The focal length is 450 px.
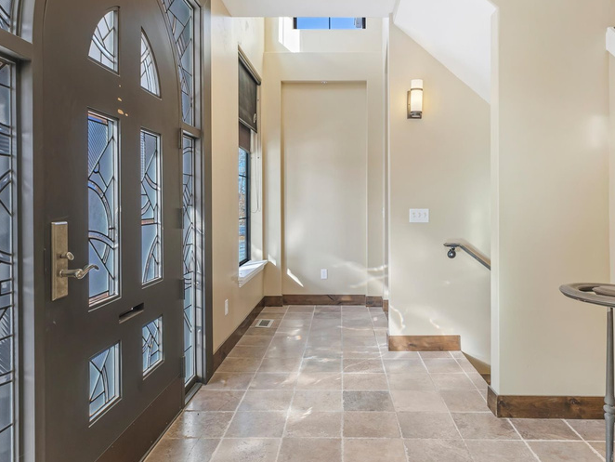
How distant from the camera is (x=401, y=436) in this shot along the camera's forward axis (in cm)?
239

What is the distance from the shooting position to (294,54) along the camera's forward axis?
5308 mm

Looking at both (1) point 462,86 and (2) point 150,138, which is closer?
(2) point 150,138

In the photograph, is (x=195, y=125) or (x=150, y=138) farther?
(x=195, y=125)

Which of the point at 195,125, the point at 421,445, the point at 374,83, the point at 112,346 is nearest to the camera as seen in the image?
the point at 112,346

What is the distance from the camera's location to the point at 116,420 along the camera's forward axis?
1.97 metres

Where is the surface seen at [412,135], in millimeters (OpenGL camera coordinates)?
(881, 804, -3669)

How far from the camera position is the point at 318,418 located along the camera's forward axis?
8.57 ft

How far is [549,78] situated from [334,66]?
3.25 m

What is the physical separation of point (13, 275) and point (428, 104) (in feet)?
10.3

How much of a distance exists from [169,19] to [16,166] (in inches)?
60.6

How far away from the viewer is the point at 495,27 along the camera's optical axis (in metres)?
2.45

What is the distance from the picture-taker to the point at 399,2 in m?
3.17

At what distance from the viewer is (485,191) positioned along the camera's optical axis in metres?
3.70

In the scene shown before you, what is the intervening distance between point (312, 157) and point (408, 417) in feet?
11.5

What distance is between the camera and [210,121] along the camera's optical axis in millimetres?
3123

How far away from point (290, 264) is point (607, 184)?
3.74m

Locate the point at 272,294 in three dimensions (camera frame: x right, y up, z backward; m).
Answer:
(-0.40, -0.75, -5.54)

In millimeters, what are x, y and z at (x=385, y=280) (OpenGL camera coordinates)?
(899, -551, -5138)

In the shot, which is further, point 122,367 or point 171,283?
point 171,283

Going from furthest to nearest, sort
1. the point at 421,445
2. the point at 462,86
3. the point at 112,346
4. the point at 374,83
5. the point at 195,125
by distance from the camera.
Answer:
the point at 374,83, the point at 462,86, the point at 195,125, the point at 421,445, the point at 112,346

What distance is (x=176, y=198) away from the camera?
2.58 meters

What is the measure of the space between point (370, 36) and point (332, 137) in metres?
1.32
